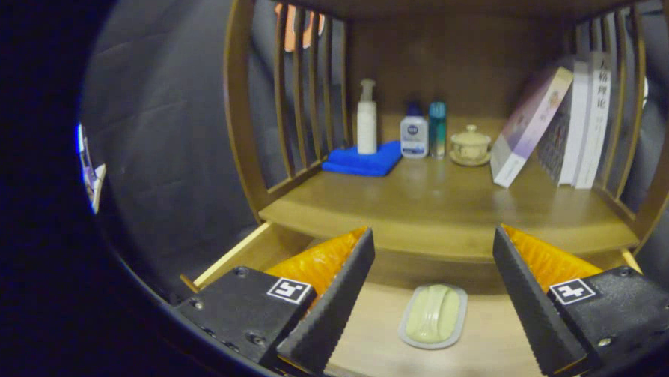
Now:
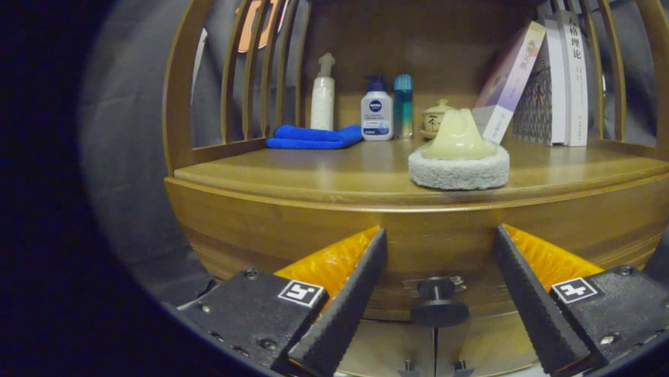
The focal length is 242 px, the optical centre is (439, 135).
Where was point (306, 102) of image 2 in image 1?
[352, 117]
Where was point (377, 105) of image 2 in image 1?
[414, 129]
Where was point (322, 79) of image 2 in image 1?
[364, 104]
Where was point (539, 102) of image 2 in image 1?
[557, 142]
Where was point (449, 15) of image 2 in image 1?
[485, 36]
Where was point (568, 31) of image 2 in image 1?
[597, 76]
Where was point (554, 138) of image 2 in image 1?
[562, 180]
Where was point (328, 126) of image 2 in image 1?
[372, 147]
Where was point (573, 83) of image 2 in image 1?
[590, 133]
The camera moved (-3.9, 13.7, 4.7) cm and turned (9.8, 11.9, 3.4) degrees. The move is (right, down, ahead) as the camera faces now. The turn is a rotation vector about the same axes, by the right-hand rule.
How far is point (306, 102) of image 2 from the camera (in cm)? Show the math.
Same point in image 1: (352, 117)
Lens distortion: too large to triangulate
Depth ~ 44.6 cm
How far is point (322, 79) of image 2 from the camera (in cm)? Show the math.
Same point in image 1: (364, 104)
Lens distortion: too large to triangulate
Depth ~ 40.6 cm
